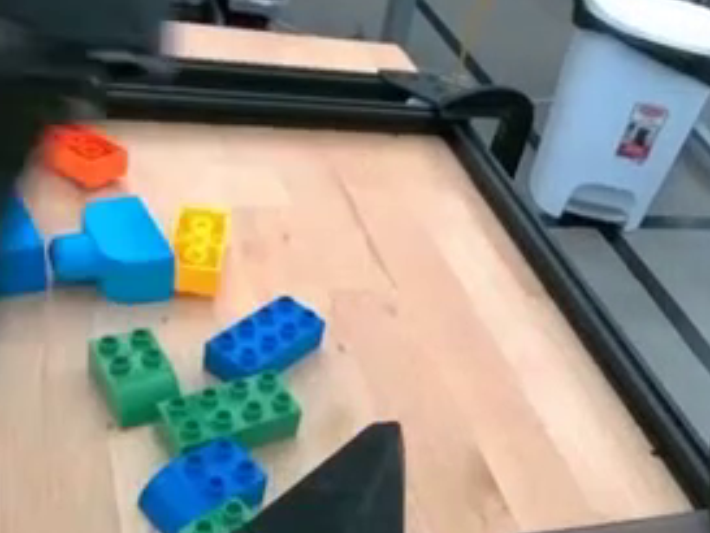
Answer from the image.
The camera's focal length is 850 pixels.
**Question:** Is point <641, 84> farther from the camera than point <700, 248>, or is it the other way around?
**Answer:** Point <700, 248>

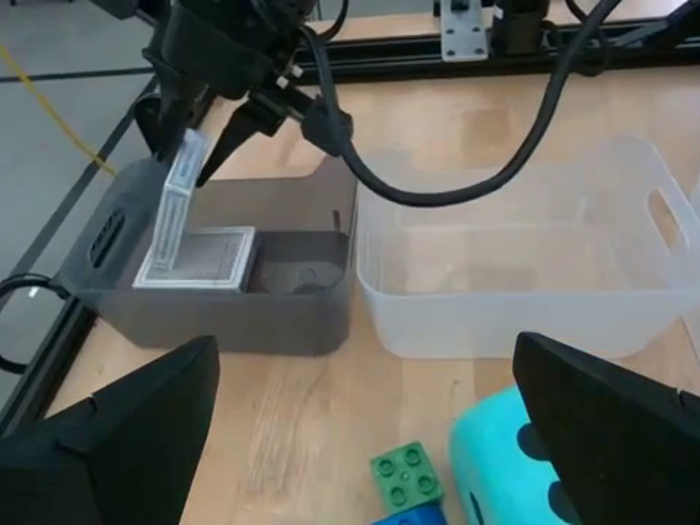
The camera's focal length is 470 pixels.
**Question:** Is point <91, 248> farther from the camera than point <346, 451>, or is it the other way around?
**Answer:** Point <91, 248>

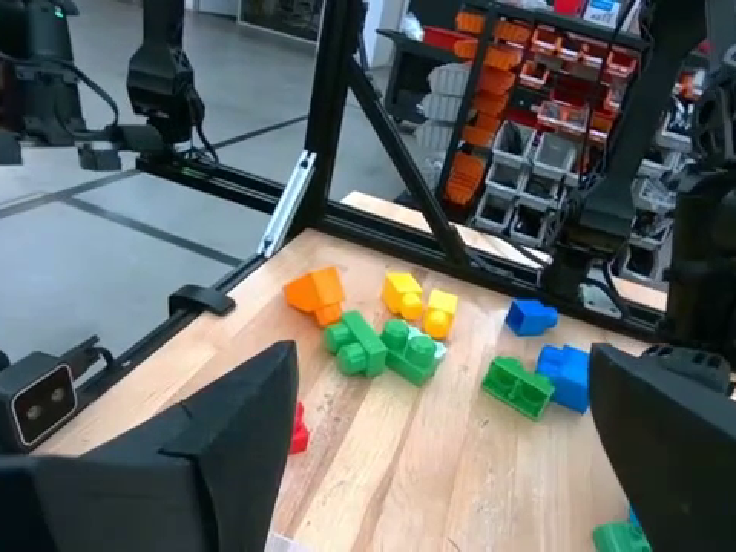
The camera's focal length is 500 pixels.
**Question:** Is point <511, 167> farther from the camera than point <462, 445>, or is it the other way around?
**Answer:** Point <511, 167>

